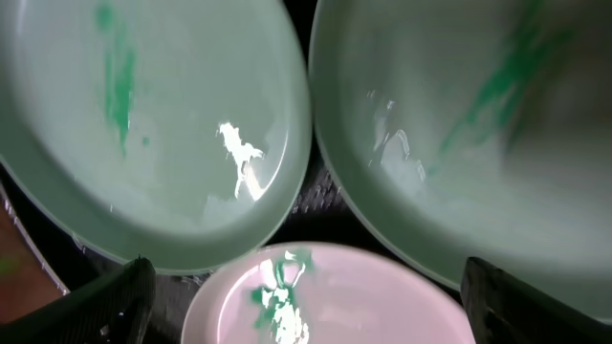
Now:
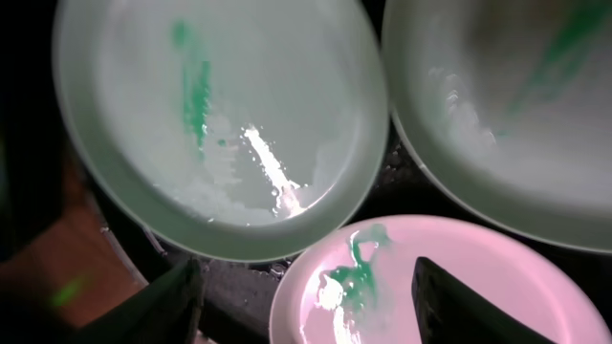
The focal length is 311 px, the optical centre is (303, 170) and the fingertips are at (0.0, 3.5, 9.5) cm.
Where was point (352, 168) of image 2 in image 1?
[277, 186]
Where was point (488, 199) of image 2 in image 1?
[412, 237]
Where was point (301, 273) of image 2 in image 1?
[221, 286]
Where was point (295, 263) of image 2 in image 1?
[212, 277]
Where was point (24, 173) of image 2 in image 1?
out of view
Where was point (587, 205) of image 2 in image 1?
[506, 256]
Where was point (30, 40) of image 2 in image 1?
out of view
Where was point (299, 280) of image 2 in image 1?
[219, 292]
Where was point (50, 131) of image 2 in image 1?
out of view
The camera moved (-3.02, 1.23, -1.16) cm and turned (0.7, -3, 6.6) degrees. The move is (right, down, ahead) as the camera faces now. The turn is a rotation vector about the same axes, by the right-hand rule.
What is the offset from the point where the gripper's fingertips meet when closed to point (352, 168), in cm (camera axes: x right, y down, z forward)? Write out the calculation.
Same point in image 1: (277, 186)
Lens distortion: small
With the camera's turn undone = (277, 186) rotated by (-0.7, 3, -6.6) degrees = (296, 192)
Parallax in x = 296 - 352 = -56 px
Pixels from centre = 296 - 303 = -7 px
Depth = (focal length * move right - pixels from centre * move ahead) / parallax = (311 * (-3.02) - (-7) * (-1.16)) / (-56) = (-939.22 - 8.12) / (-56) = -947.34 / (-56) = 16.9 cm
Right of the camera = (x - centre x) * depth / focal length = (352 - 303) * 16.9 / 311 = 2.7 cm
Down from the camera = (y - centre y) * depth / focal length = (168 - 170) * 16.9 / 311 = -0.1 cm
Offset = (right, down, depth) - fingertips = (2.7, -0.1, 16.9) - (0.0, 3.5, 9.5) = (2.7, -3.6, 7.4) cm
If I closed now, would that point be between the fingertips? no
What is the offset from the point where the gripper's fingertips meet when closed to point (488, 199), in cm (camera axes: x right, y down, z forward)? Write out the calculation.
Same point in image 1: (412, 237)
Lens distortion: small
With the camera's turn undone = (412, 237) rotated by (-0.7, 3, -6.6) degrees = (438, 228)
Parallax in x = 438 - 488 = -50 px
Pixels from centre = 438 - 303 = 135 px
Depth = (focal length * move right - pixels from centre * move ahead) / parallax = (311 * (-3.02) - 135 * (-1.16)) / (-50) = (-939.22 - (-156.6)) / (-50) = -782.62 / (-50) = 15.7 cm
Right of the camera = (x - centre x) * depth / focal length = (488 - 303) * 15.7 / 311 = 9.3 cm
Down from the camera = (y - centre y) * depth / focal length = (199 - 170) * 15.7 / 311 = 1.5 cm
Offset = (right, down, depth) - fingertips = (9.3, 1.5, 15.7) - (0.0, 3.5, 9.5) = (9.3, -2.0, 6.2) cm
If I closed now, would that point be between the fingertips? no
